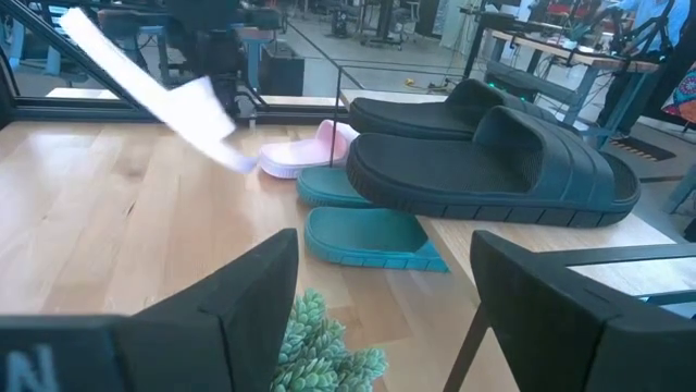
### Suppose the image were accidentally flipped horizontally. Would the plant then show up to the right or left of the slide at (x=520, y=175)?
Right

### If you crop this photo a little at a time from the bottom edge, which of the plant or the slide gets cut off first?
The plant

### A mislabeled point sits on the slide although it was supposed to mark the plant. Is the mistake an offset to the left or right?
Right

### Lowering the maximum range of a depth filter until one of the plant or the slide is dropped, which goes first?
The slide

### If a function returns true when its first argument is farther from the camera, does `check(the slide, the plant)` return true?
Yes

